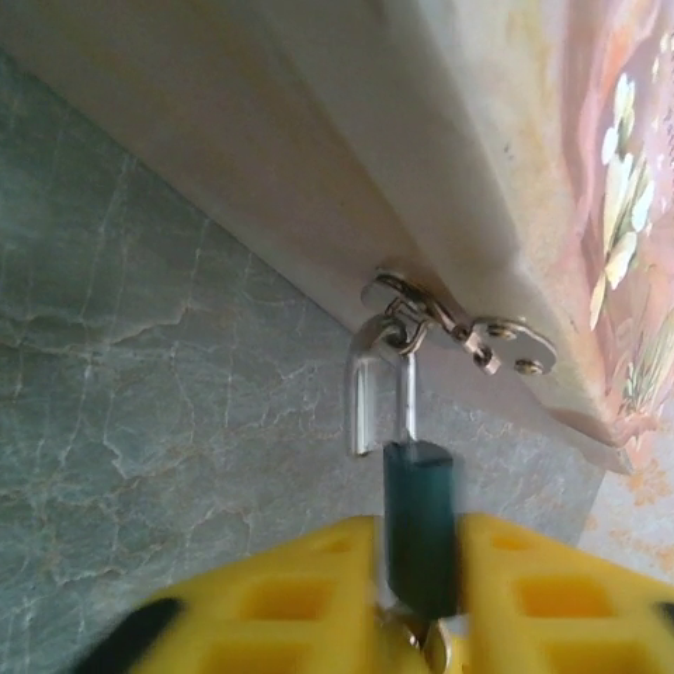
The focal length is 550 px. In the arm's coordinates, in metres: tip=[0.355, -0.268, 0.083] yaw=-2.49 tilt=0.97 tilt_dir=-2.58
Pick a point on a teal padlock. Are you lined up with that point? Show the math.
Teal padlock: at (421, 513)
Going straight down, the gripper lands at: (171, 404)
Offset right in the picture: about -0.005 m (measured in the arm's xy plane; from this camera angle, the point appears right of the landing spot)
Offset up in the picture: about 0.012 m (measured in the arm's xy plane; from this camera angle, the point appears below the landing spot)
Picture right, in the arm's axes = (cos(yaw), sin(yaw)) = (cos(-2.49), sin(-2.49)) = (-0.795, -0.606)
Picture up, in the arm's axes = (-sin(yaw), cos(yaw)) = (0.606, -0.795)
Move = offset right * picture right + offset up * picture up = -0.005 * (-0.795, -0.606) + 0.012 * (0.606, -0.795) = (0.011, -0.007) m
New position = tip + move = (0.355, -0.268) + (0.011, -0.007) = (0.366, -0.275) m
Distance to move = sqrt(0.011^2 + (-0.007)^2) = 0.013 m
Lined up (within 0.02 m)? 0.013 < 0.02, so yes
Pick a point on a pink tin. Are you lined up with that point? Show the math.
Pink tin: at (643, 183)
Going straight down, the gripper lands at: (171, 404)
Offset right in the picture: about 0.047 m
Offset up in the picture: about 0.051 m
Picture right, in the arm's axes = (cos(yaw), sin(yaw)) = (cos(-2.49), sin(-2.49)) = (-0.795, -0.606)
Picture up, in the arm's axes = (-sin(yaw), cos(yaw)) = (0.606, -0.795)
Move = offset right * picture right + offset up * picture up = 0.047 * (-0.795, -0.606) + 0.051 * (0.606, -0.795) = (-0.006, -0.069) m
New position = tip + move = (0.355, -0.268) + (-0.006, -0.069) = (0.349, -0.337) m
Distance to move = sqrt((-0.006)^2 + (-0.069)^2) = 0.069 m
Lined up (within 0.02 m)? 0.069 >= 0.02, so no
